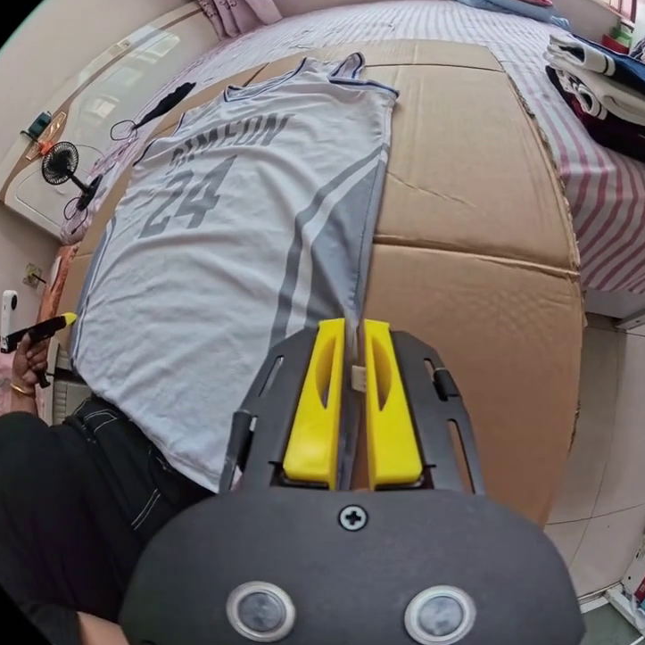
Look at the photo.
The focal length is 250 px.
As seen in the photo, which lies farther from the camera: the spot at (161, 350) or the spot at (289, 103)?
Farther: the spot at (289, 103)
Which would the camera see as farther away: the spot at (544, 456) or the spot at (506, 136)?
The spot at (506, 136), I'd say.
How far into the scene is the spot at (238, 379), counting from the camera (mm)?
That's 227 mm.
The spot at (178, 312) is how far from the camera (mm)?
278 mm, roughly.
